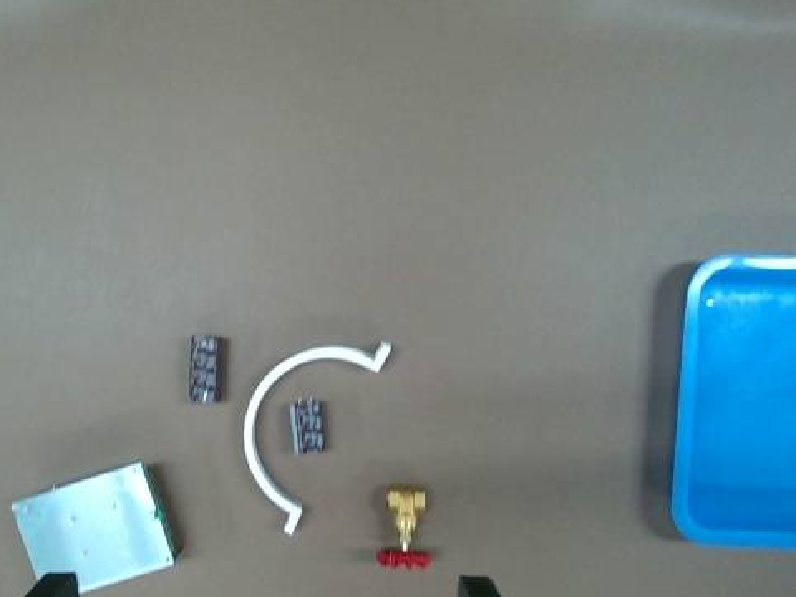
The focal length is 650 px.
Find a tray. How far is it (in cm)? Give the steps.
Location: (755, 427)
Edges: (752, 256), (752, 544)
Size in the image = 544 - 256 = 288 px
Actual size ≈ 26.0 cm
Depth = focal length × actual size / size in the image = 650 × 26.0 / 288 = 58.7 cm
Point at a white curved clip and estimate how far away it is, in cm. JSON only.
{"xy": [357, 357], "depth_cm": 58.8}
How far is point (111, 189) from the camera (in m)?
0.61
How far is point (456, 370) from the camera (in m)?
0.61
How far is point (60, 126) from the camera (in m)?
0.61
